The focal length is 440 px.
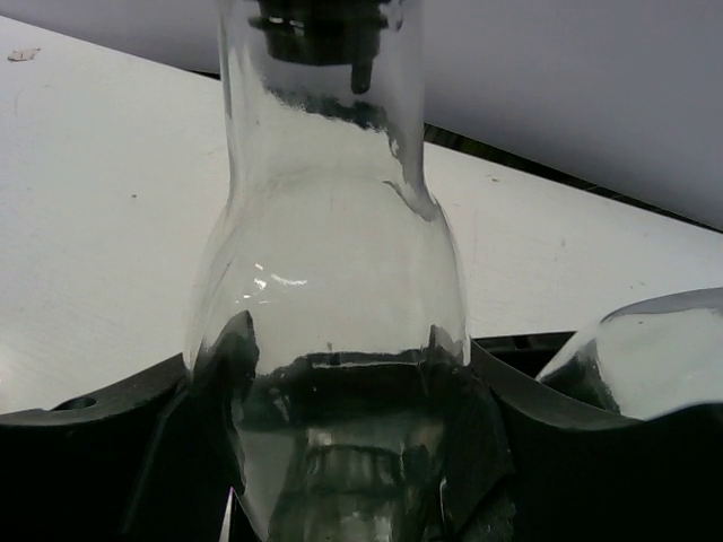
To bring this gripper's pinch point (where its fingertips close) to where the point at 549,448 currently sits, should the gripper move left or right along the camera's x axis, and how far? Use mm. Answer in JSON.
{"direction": "right", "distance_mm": 31}

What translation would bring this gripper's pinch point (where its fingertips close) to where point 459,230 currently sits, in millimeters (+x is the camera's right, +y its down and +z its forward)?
(83, -54, 201)

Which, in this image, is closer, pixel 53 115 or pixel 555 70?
pixel 555 70

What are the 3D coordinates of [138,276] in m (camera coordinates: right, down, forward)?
(-0.161, -0.001, 0.316)

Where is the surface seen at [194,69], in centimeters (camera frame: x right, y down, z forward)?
(-18.9, -23.5, 49.5)

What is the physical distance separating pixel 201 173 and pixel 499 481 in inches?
14.26

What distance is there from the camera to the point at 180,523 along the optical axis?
0.088 metres

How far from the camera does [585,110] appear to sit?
14.30 inches

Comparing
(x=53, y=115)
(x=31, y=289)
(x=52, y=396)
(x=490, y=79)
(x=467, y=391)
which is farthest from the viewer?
(x=53, y=115)

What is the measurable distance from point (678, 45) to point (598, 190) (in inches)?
5.22

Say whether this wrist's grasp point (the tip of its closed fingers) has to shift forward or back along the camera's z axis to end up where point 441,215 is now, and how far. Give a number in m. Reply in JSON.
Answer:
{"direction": "forward", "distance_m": 0.214}

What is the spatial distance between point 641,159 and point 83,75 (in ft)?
1.777

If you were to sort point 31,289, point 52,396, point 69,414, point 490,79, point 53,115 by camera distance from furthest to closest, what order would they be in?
point 53,115
point 490,79
point 31,289
point 52,396
point 69,414

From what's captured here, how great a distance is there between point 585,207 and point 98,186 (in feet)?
1.338

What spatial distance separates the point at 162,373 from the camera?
0.310ft

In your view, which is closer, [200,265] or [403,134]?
[200,265]

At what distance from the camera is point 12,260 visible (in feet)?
1.050

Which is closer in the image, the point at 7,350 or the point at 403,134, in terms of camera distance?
the point at 7,350

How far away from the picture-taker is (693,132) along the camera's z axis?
33.8cm

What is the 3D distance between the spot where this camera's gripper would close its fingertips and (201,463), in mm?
63

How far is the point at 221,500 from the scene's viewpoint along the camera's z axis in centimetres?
11.4

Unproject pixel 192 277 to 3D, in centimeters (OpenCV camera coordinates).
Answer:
(-12.2, 0.0, 31.7)

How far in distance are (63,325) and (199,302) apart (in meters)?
0.088

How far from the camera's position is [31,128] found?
0.402 meters

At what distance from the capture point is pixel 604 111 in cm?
35.7

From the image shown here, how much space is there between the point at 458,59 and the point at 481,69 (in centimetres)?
2.2

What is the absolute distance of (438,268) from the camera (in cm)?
33.7
